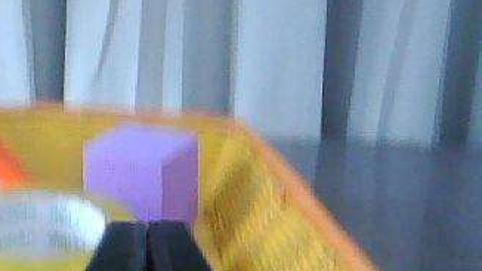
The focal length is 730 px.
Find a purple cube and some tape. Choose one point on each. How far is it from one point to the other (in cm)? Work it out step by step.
Purple cube: at (142, 166), depth ~ 46.9 cm
Tape: at (40, 239), depth ~ 43.6 cm
Gap in the image plane ~ 7.3 cm
Depth gap = 46.9 - 43.6 = 3.3 cm
Total distance = sqrt(gap in the image plane**2 + depth gap**2) = sqrt(7.3**2 + 3.3**2) = 8.0 cm
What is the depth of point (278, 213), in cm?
43.3
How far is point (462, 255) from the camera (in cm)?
51.1
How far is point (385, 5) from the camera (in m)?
0.752
